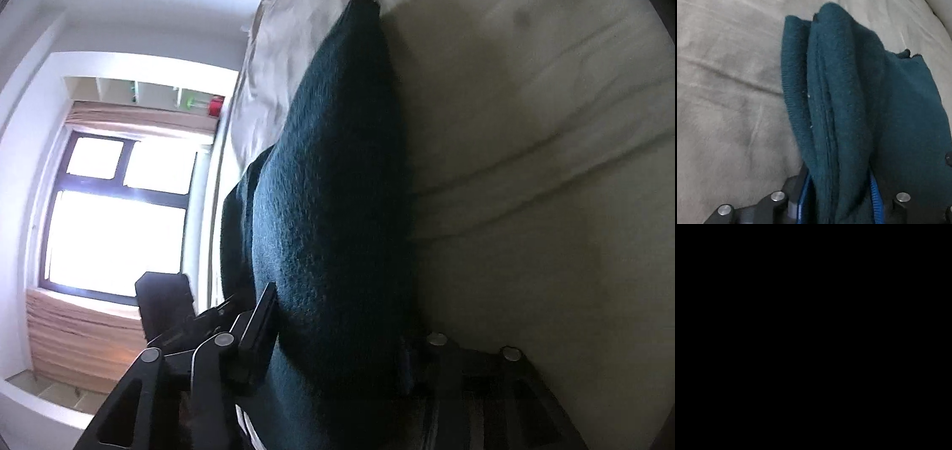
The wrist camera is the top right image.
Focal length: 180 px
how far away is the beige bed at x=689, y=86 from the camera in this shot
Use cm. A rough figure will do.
About 9 centimetres from the camera.
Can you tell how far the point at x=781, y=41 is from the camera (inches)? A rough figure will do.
5 inches, roughly.
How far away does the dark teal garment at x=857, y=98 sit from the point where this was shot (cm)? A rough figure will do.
I'd say 10 centimetres.
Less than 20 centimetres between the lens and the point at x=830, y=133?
yes
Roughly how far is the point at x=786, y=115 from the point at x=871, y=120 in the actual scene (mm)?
Somewhere around 66 millimetres.
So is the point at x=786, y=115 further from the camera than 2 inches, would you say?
yes
